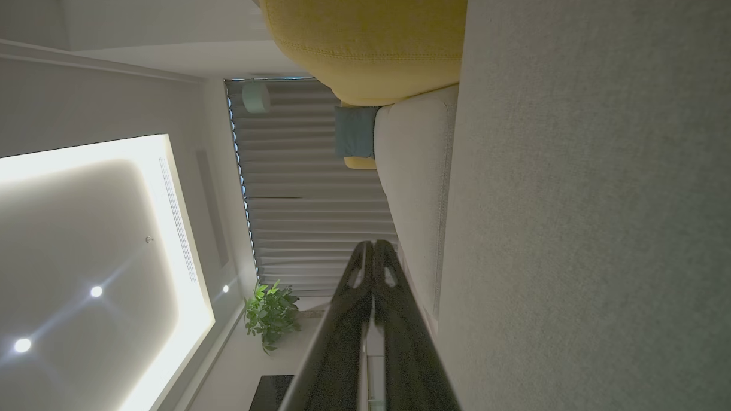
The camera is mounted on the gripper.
**So is the spot at <255, 73> further from the camera than 6 m, would you say?**
No

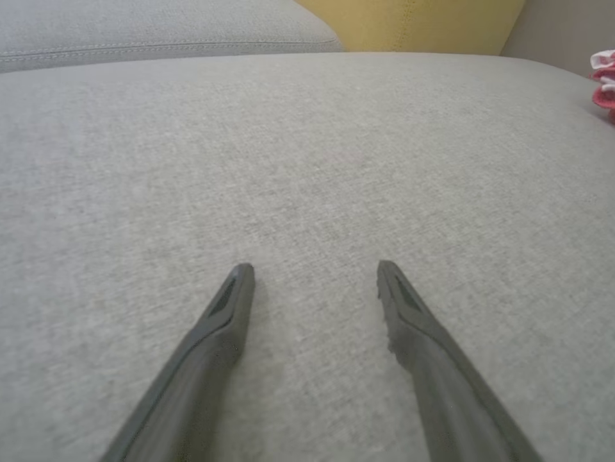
**So is the spot at <184, 348> further from the camera than 0.14 m, would you say?**
No

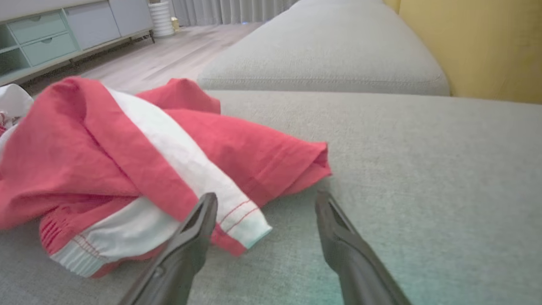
**So is the spot at <56, 121> further from the camera than 0.054 m, would you say?**
Yes

